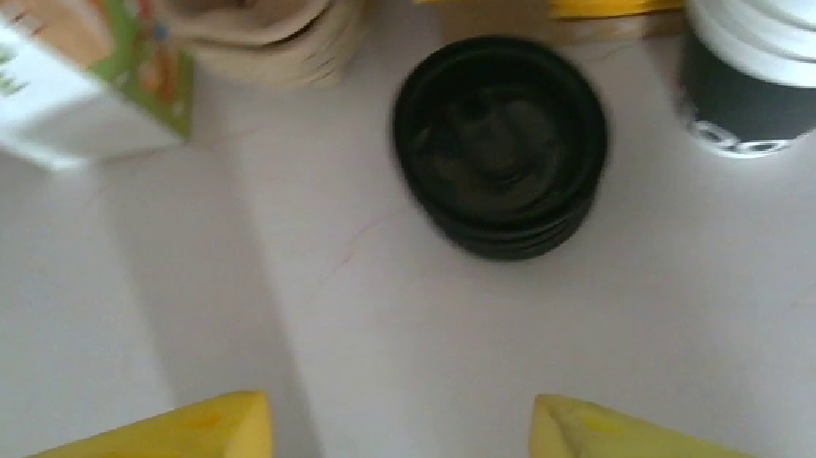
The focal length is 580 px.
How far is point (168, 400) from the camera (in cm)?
32.5
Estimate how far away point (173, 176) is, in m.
0.370
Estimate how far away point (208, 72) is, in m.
0.387
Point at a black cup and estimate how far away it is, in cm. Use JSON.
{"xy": [746, 116], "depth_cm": 23.1}
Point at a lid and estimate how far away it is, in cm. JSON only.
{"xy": [500, 126], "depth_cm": 25.7}
